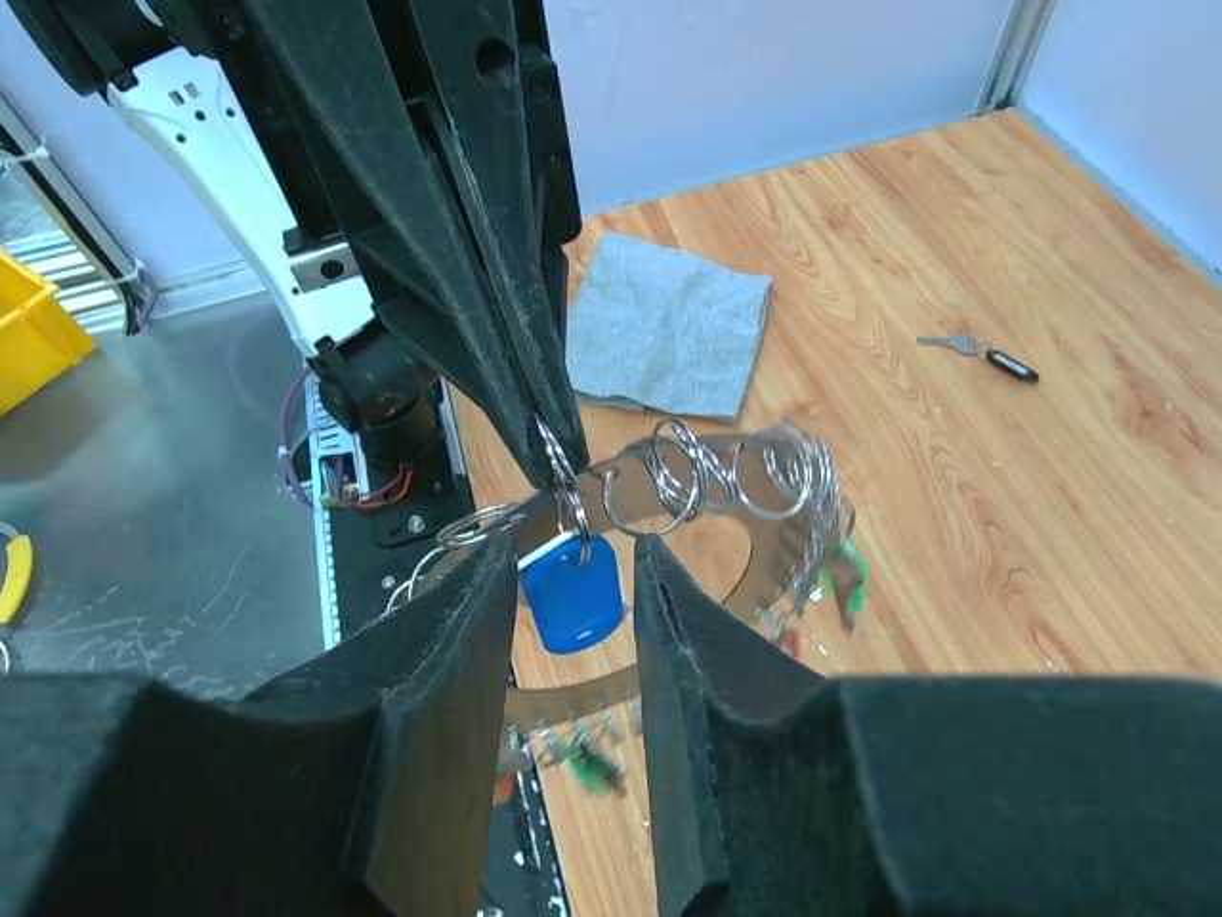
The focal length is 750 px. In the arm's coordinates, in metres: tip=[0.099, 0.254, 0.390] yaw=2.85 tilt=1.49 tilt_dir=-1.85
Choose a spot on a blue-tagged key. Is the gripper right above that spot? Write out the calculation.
Blue-tagged key: at (575, 600)
Spot straight below the gripper: (581, 590)
Error right in the picture ≈ -0.001 m
Error up in the picture ≈ 0.000 m
Picture right, in the arm's axes = (cos(yaw), sin(yaw)) = (cos(2.85), sin(2.85)) = (-0.958, 0.287)
Picture up, in the arm's axes = (-sin(yaw), cos(yaw)) = (-0.287, -0.958)
Move = error right × picture right + error up × picture up = -0.001 × (-0.958, 0.287) + 0.000 × (-0.287, -0.958) = (0.001, 0.000) m
Target = tip + move = (0.099, 0.254) + (0.001, 0.000) = (0.100, 0.254) m
Distance to move = √(0.001² + 0.000²) = 0.001 m
Lined up (within 0.02 m)? 0.001 < 0.02, so yes
